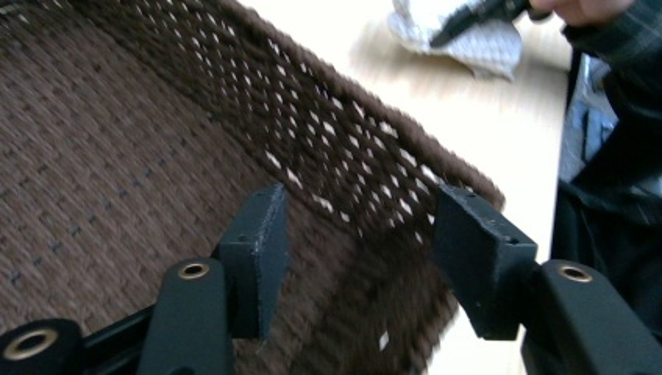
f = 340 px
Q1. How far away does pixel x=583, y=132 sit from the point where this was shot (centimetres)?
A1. The camera is 138.7 centimetres from pixel x=583, y=132.

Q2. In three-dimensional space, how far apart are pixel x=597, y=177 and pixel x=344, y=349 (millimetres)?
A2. Around 478 millimetres.

